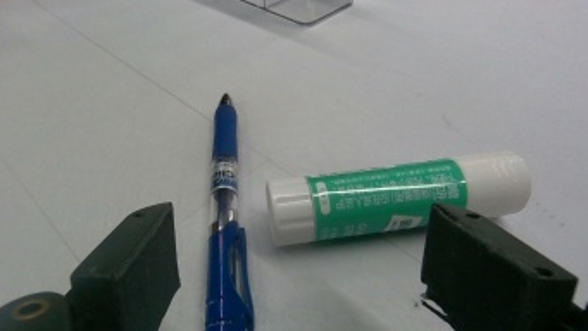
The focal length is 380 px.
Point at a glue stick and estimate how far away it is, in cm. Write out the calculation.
Position in the image: (342, 204)
Edge pixels: (270, 213), (530, 181)
Span in pixels = sqrt((530 - 270)^2 + (213 - 181)^2) = 262 px
True span ≈ 9.8 cm
Distance from the camera = focal length * true span / span in pixels = 380 * 9.8 / 262 = 14.2 cm
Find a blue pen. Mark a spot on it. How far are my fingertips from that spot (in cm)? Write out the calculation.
Where the fingertips would meet: pixel (296, 228), depth ≈ 11.2 cm
Blue pen: pixel (230, 312), depth ≈ 12.3 cm
Ahead = object depth - fingertip depth = 12.3 - 11.2 = 1.1 cm
Right of the fingertips ≈ -2.1 cm
Down from the fingertips ≈ 2.9 cm
Straight-line distance = sqrt(ahead^2 + right^2 + down^2) = sqrt(1.1^2 + (-2.1)^2 + 2.9^2) = 3.7 cm
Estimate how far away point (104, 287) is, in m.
0.065
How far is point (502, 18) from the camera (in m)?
0.268
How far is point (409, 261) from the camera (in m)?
0.144
